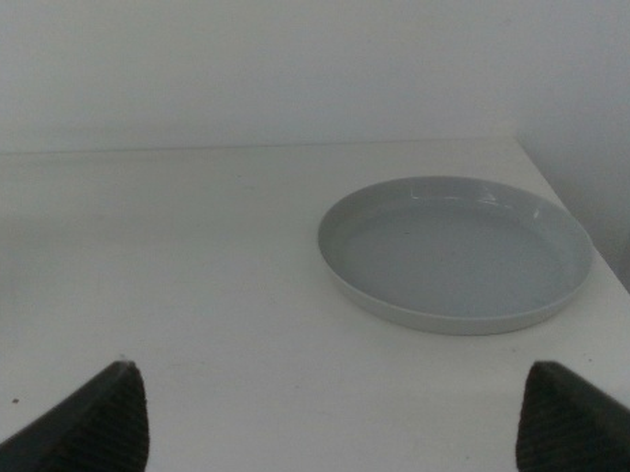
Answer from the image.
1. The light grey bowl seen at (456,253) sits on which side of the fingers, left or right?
Right.
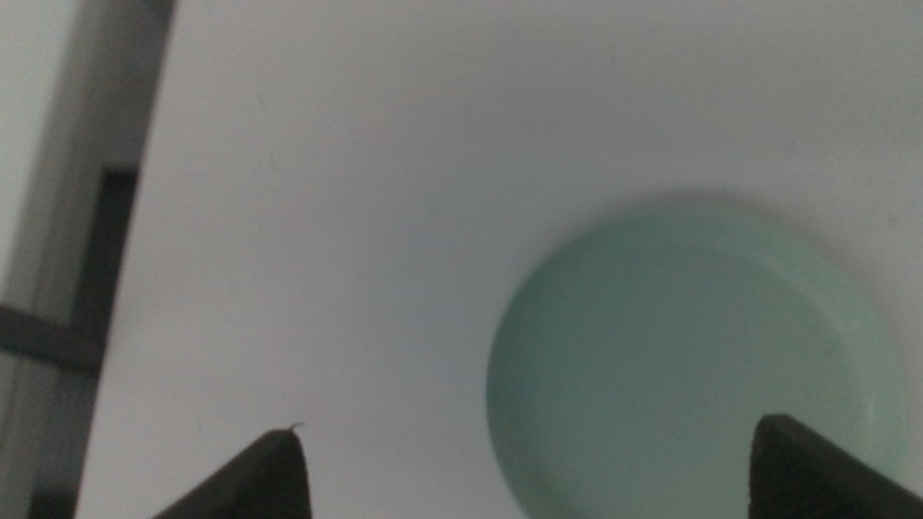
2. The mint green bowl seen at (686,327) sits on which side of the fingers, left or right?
Right.
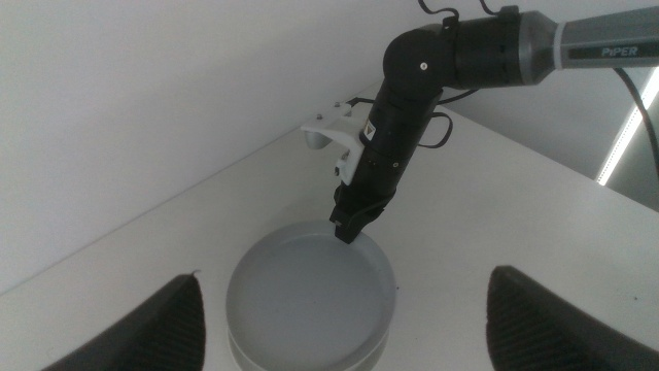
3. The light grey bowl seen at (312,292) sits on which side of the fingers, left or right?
Left.
